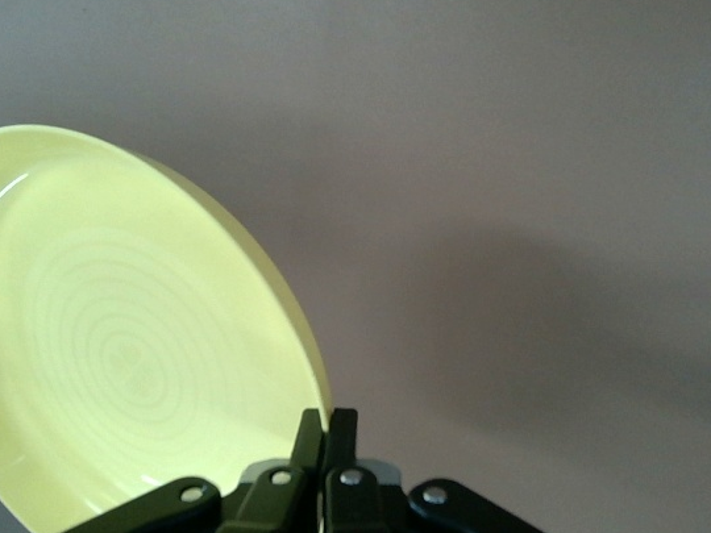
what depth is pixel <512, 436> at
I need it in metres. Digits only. 0.504
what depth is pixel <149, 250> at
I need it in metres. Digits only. 0.175
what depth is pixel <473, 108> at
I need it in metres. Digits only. 0.427
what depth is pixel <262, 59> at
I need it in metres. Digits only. 0.482
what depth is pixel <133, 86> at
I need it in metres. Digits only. 0.542
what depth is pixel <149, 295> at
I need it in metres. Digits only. 0.184
